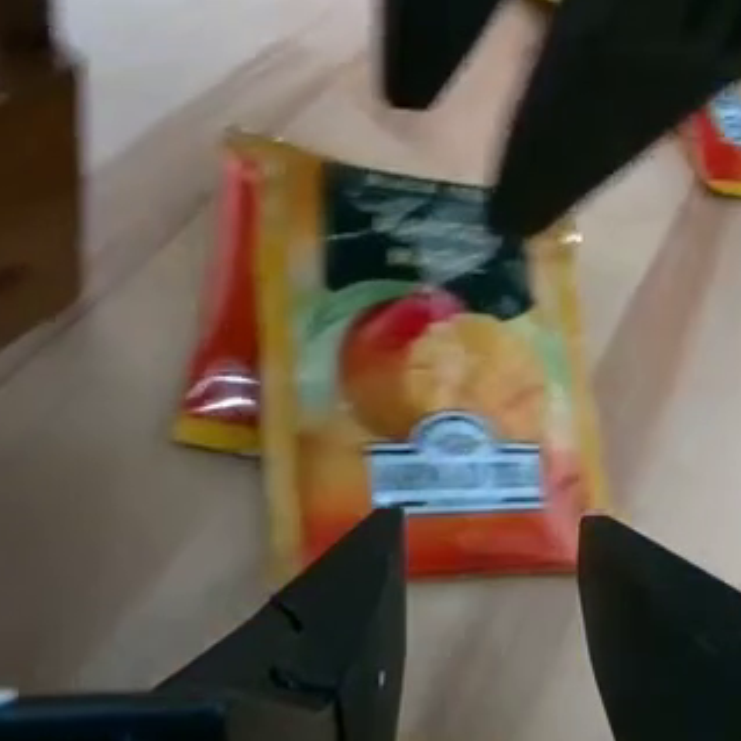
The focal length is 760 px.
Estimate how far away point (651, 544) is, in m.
0.09
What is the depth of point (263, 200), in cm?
13.5
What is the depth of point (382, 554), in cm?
9.0
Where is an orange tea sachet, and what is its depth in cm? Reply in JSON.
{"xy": [430, 419], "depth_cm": 12.8}
